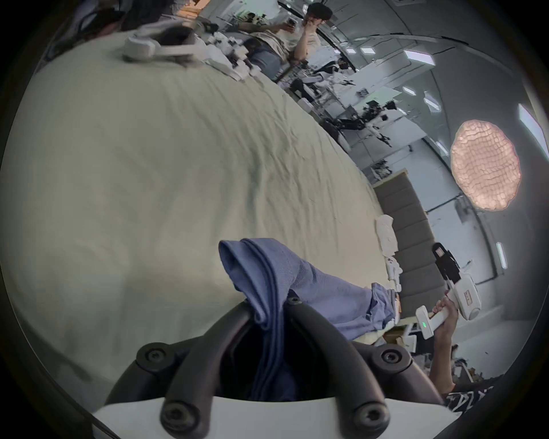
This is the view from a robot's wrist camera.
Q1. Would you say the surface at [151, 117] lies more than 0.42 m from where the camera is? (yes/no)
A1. No

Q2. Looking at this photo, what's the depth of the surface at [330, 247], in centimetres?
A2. Depth: 37 cm.

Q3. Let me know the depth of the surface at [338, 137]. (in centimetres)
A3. Maybe 231 cm.

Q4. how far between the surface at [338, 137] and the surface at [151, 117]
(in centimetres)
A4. It's about 275 cm.

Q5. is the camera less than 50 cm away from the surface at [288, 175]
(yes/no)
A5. Yes

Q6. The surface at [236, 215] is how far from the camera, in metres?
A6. About 0.22 m from the camera.

